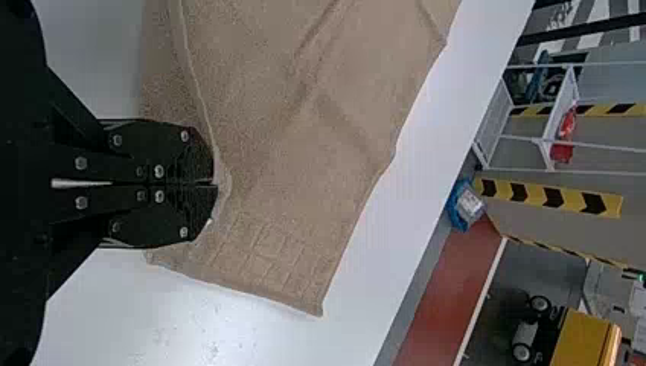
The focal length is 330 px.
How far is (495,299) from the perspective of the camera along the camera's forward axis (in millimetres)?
2889

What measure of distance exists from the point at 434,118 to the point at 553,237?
2334 mm

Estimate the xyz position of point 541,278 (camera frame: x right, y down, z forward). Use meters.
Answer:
(2.408, 1.089, 3.697)

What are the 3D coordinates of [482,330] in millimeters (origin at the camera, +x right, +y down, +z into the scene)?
(1307, 1258, 2784)

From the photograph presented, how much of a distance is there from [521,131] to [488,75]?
197.3 cm

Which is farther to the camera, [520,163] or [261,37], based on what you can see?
[520,163]

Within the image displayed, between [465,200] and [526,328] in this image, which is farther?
[526,328]

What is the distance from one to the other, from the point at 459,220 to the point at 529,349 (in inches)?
84.01

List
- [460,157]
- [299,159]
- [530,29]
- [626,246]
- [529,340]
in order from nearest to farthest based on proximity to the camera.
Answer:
1. [299,159]
2. [460,157]
3. [626,246]
4. [530,29]
5. [529,340]

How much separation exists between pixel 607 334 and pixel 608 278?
3088mm

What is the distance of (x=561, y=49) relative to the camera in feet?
9.227

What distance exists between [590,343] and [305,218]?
386.2cm

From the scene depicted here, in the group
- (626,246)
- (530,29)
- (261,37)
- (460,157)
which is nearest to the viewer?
(261,37)

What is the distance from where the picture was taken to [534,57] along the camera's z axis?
254.5 cm

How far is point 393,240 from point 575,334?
3730mm

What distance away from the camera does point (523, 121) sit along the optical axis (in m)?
2.278

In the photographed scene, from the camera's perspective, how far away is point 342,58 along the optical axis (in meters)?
0.358

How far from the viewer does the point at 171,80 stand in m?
0.267

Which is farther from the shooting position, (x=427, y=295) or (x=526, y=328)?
(x=526, y=328)

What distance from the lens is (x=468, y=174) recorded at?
2.223m

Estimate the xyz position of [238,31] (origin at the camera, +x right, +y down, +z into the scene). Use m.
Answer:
(-0.077, -0.129, 0.283)

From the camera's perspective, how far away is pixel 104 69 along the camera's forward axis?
0.790ft

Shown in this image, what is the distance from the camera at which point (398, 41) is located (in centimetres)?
41.3
